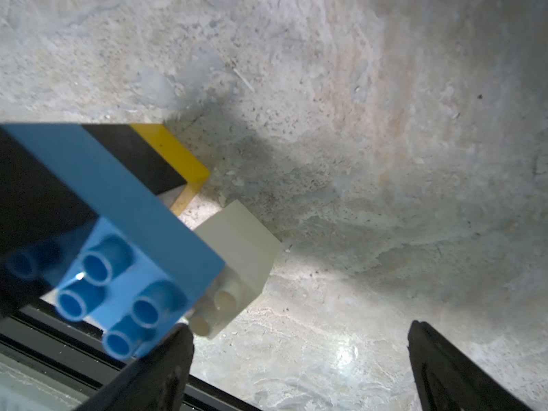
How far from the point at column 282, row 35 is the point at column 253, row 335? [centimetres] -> 14.6 cm
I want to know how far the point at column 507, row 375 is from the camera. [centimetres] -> 11.9 cm
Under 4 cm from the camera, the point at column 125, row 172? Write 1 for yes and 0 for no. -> 0
